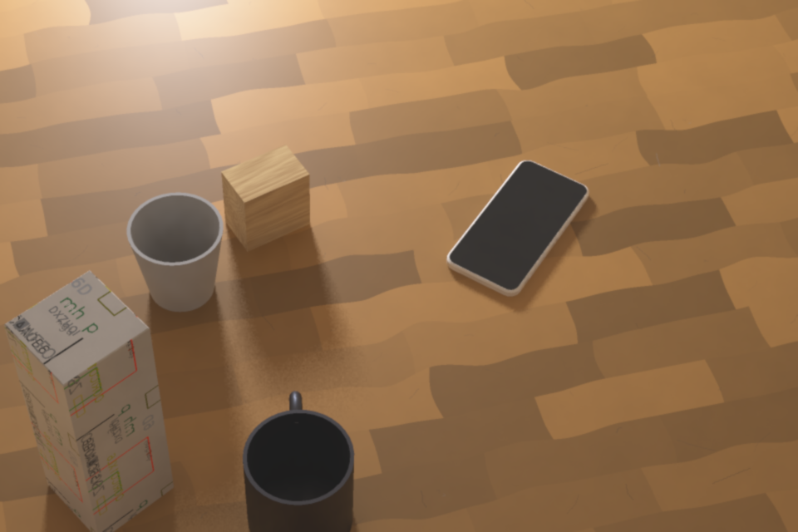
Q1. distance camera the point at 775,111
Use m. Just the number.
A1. 1.49

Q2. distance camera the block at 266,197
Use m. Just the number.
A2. 1.31

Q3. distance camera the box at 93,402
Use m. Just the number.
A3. 1.04

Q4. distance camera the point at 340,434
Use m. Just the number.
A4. 1.14

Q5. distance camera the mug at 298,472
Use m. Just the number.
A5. 1.21

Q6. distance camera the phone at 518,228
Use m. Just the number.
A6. 1.37

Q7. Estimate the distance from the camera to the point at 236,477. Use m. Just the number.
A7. 1.21

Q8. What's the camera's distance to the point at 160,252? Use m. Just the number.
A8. 1.32

